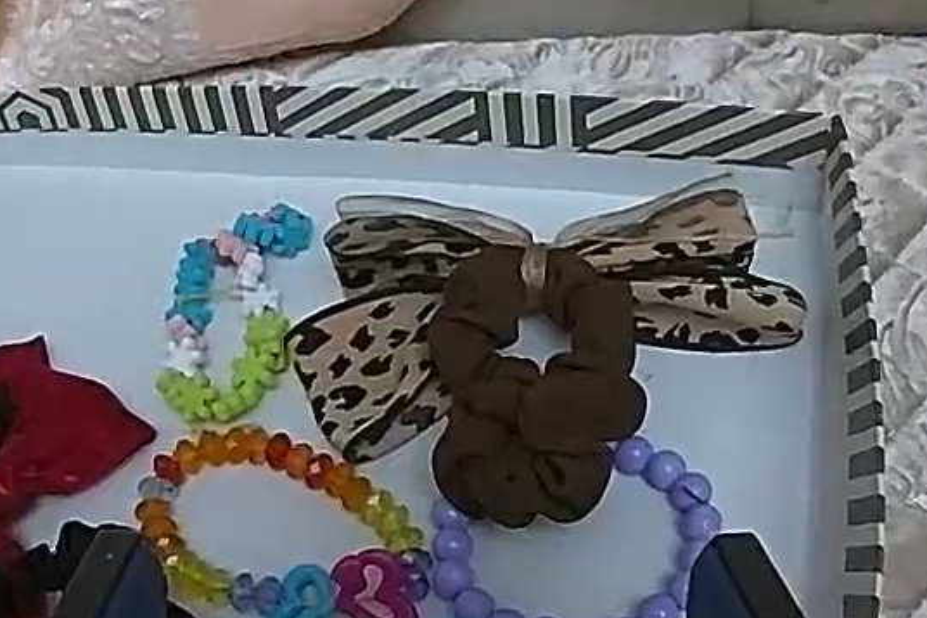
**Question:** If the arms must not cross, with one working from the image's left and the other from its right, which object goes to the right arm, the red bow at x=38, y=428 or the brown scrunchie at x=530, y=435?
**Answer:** the brown scrunchie

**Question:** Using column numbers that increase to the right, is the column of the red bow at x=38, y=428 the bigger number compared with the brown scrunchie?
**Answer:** no

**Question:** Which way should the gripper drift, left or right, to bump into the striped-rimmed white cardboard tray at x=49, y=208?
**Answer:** left

